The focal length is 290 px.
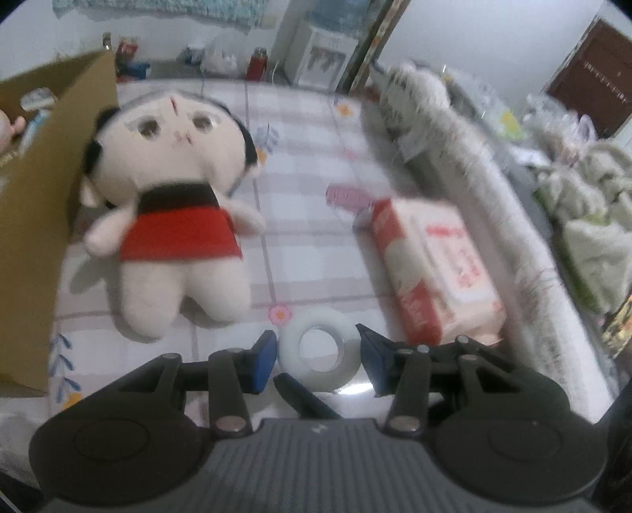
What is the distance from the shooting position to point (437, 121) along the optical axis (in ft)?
1.21

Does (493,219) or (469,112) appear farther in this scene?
(469,112)

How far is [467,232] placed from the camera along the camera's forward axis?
32.6 centimetres

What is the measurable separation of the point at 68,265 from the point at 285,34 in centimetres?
169.6

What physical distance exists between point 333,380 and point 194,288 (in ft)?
0.42

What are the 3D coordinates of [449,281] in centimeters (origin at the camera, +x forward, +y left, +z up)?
(26.5, -12.6, -1.4)

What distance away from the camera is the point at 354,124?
462 millimetres

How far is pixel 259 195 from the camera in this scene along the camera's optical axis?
12.60 inches

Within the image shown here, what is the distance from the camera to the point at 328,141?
41.4 centimetres

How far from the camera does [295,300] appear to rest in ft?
0.87

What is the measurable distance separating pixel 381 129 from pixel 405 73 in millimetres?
126

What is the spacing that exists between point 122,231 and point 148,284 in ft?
0.15

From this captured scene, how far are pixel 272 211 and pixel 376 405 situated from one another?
0.732 feet

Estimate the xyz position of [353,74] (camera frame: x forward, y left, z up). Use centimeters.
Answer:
(145.1, -20.1, 113.0)

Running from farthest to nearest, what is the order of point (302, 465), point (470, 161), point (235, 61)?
point (235, 61) > point (470, 161) > point (302, 465)

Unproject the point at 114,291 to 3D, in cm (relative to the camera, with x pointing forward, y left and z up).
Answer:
(20.6, 17.5, -2.1)

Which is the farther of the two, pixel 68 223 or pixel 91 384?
pixel 68 223

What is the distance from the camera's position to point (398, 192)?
40.7cm

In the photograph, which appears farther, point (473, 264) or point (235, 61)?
point (235, 61)

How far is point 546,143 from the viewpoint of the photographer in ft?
1.50

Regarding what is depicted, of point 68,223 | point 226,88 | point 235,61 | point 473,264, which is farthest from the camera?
point 235,61

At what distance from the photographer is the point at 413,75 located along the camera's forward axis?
0.42m

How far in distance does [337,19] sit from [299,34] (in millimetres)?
244
